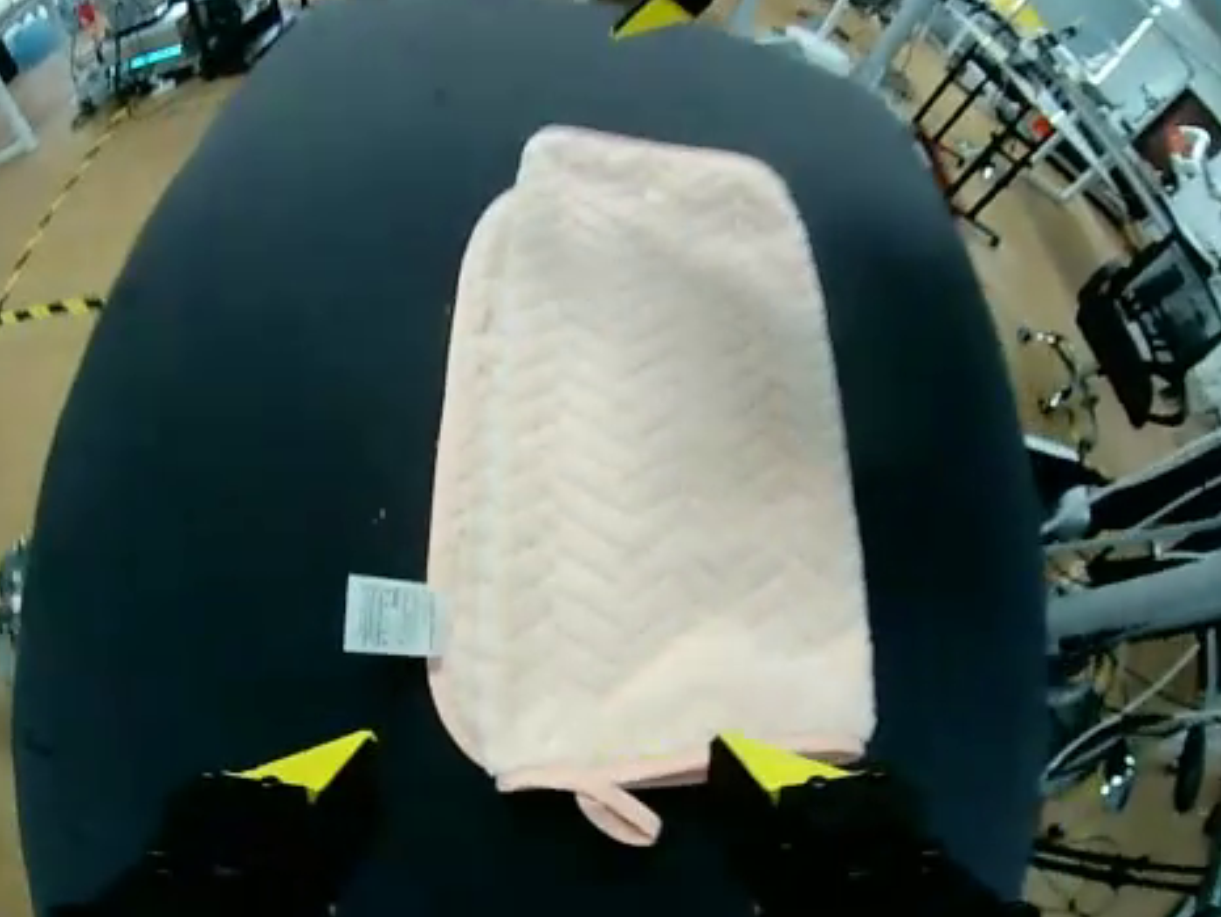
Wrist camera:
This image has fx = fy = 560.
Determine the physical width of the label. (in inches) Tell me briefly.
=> About 1.5 inches across.
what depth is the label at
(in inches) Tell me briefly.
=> 8.6 inches.
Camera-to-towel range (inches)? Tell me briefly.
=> Depth: 9.6 inches.
